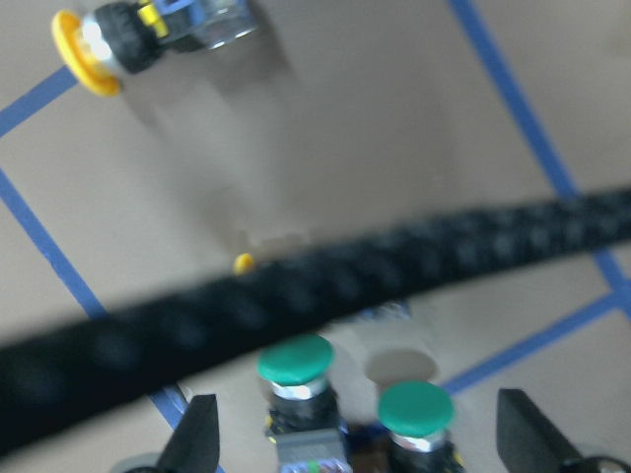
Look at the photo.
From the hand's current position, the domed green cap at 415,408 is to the right.
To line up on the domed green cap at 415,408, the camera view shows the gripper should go down.
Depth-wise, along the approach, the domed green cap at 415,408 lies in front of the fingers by 76 mm.
